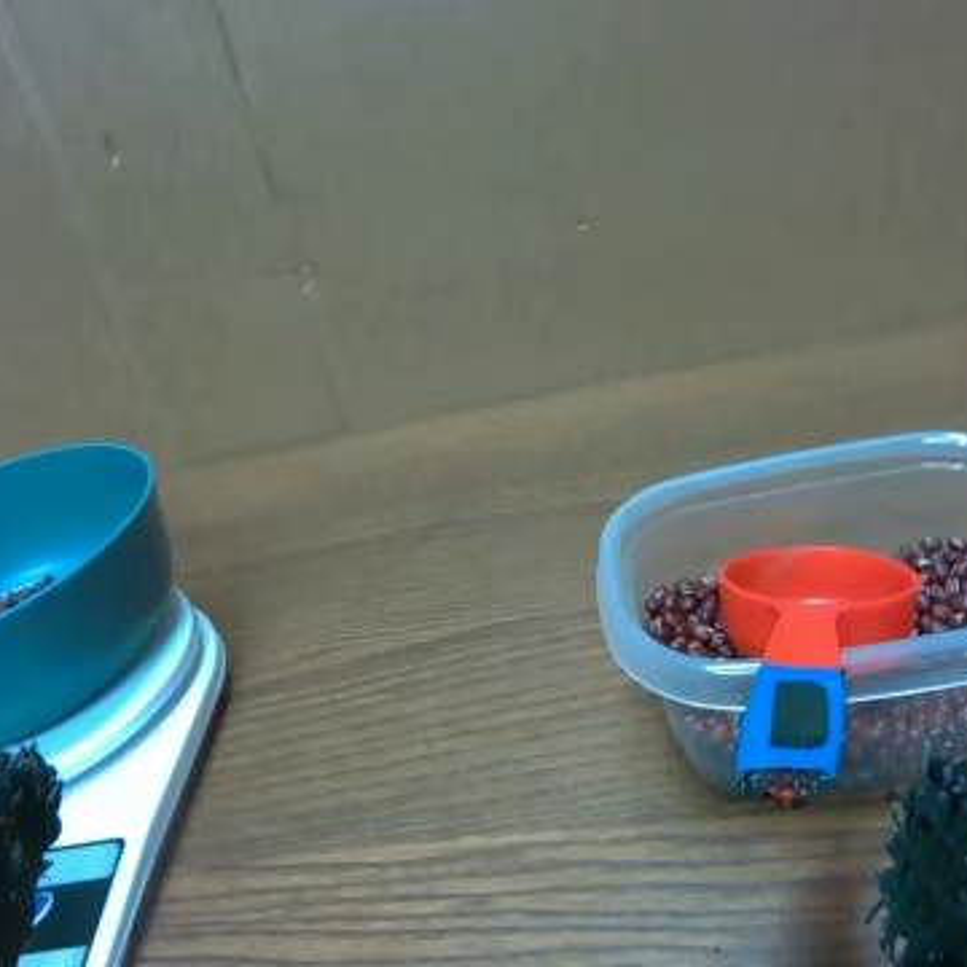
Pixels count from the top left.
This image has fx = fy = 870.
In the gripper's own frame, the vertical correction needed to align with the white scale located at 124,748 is 6.8 inches down.
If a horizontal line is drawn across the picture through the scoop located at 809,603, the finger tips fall below it.
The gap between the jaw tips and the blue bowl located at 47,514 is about 16.4 inches.
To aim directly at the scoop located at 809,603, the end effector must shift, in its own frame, down.
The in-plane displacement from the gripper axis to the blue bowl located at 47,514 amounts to 8.9 inches to the left and 5.1 inches down.
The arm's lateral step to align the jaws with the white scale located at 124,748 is 5.8 inches to the left.
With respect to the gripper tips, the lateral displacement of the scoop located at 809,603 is 4.0 inches to the right.
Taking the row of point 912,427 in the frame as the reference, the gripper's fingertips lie below it.
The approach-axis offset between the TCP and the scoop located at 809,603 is 6.4 inches.
